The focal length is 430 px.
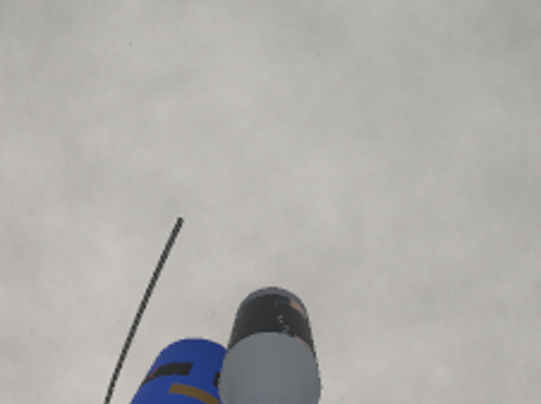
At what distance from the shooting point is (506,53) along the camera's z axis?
248 millimetres

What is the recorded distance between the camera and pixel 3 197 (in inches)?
10.30

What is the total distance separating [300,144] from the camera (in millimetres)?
256

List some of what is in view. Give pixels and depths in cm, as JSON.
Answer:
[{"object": "bottle", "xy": [269, 378], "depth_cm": 15.8}]

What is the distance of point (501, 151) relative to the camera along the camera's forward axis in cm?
25.4

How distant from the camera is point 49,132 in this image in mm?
258
